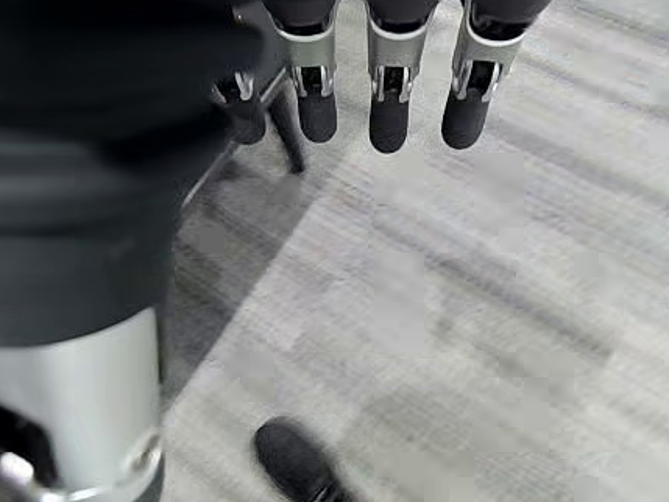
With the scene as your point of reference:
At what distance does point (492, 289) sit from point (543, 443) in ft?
0.611

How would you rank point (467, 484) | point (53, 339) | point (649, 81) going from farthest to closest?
1. point (649, 81)
2. point (467, 484)
3. point (53, 339)

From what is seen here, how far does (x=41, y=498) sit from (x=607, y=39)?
877 millimetres

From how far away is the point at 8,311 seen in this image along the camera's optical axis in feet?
0.206

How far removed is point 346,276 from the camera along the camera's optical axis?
644mm

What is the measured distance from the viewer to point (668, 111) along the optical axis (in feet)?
2.258

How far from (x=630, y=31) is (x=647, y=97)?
11.9 centimetres

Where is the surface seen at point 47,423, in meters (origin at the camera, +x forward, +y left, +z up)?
(0.073, 0.041, -0.025)

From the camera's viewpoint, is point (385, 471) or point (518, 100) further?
point (518, 100)

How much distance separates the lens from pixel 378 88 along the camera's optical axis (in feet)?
0.539

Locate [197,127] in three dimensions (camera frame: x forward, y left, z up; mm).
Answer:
(68, 19, 17)

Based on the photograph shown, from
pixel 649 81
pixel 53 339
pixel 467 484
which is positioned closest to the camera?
pixel 53 339

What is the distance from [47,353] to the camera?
0.067m

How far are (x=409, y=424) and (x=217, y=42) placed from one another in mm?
568

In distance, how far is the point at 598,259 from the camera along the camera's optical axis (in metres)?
0.623

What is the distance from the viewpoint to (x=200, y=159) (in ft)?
0.233

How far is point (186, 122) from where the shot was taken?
0.066 metres

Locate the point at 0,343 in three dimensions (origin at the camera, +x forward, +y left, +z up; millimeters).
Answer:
(65, 43, -12)

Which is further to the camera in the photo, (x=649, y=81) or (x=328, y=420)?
(x=649, y=81)

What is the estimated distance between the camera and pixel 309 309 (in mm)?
633

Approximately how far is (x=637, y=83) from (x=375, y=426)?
61.2 cm
